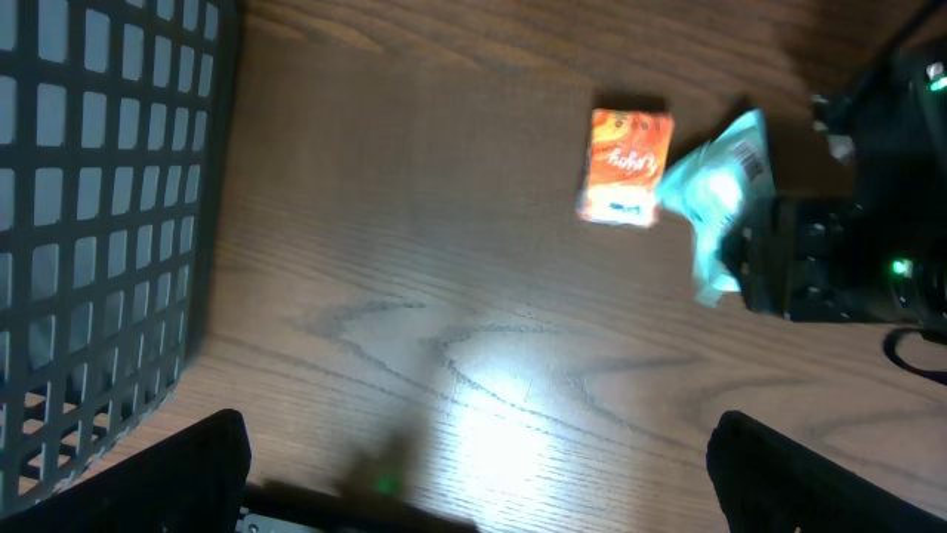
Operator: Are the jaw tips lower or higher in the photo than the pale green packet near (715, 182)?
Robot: Lower.
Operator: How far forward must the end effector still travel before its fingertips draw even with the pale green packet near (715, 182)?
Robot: 24.3 centimetres.
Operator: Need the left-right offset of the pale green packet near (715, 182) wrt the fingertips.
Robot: Right by 16.0 centimetres.
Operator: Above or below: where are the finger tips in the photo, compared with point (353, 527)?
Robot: Above.
